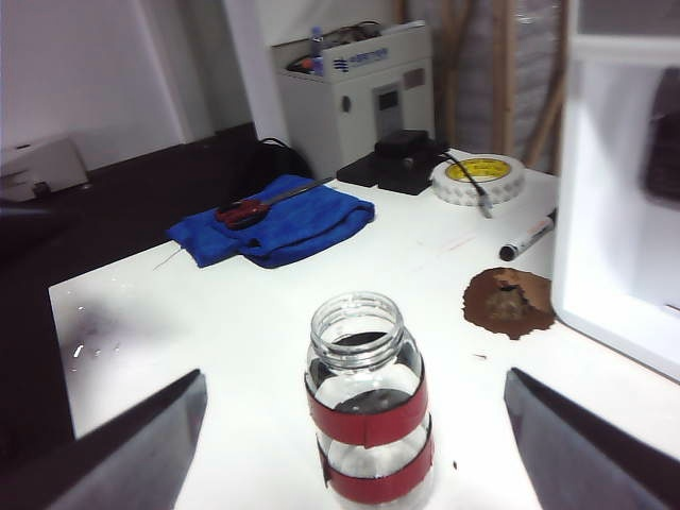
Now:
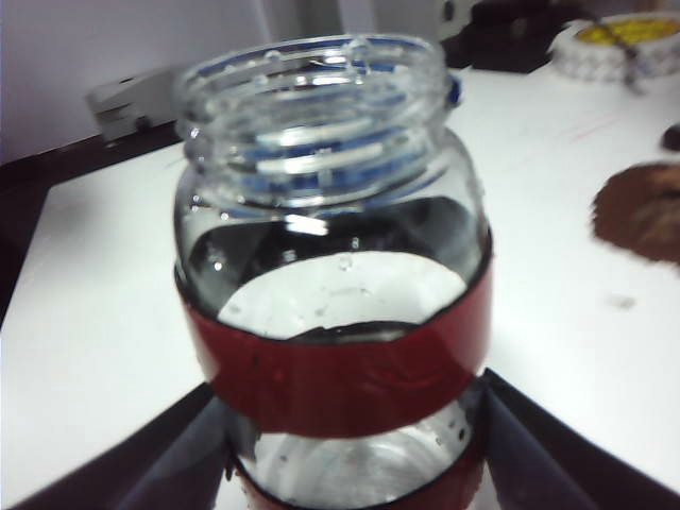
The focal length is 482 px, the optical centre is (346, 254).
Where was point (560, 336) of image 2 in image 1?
[449, 379]
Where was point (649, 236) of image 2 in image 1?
[495, 315]
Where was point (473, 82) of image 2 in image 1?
[381, 199]
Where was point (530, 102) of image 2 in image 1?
[421, 220]
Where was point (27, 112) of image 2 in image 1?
out of view
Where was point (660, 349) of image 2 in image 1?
[497, 381]
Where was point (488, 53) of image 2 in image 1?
[389, 177]
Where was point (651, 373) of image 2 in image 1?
[494, 394]
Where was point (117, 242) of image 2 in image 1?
[137, 337]
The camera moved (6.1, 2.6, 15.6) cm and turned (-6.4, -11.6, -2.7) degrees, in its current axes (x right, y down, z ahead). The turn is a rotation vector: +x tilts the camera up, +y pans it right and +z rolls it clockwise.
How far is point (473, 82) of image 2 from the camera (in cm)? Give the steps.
In image 1: (381, 199)
Lens distortion: small
Without the rotation = (381, 199) rotated by (6.4, 11.6, 2.7) degrees = (488, 144)
Shift in y = 144 - 82 = 62 px
Pixels from centre = 144 - 254 = -110 px
Depth = (focal length * move down - pixels from centre * move ahead) / shift = (482 * 2.6 - (-110) * 15.6) / 62 = (1253.2 - (-1716)) / 62 = 2969.2 / 62 = 47.9 cm
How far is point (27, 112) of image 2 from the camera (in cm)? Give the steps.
In image 1: out of view, so can't triangulate
Estimated depth ≈ 320.5 cm
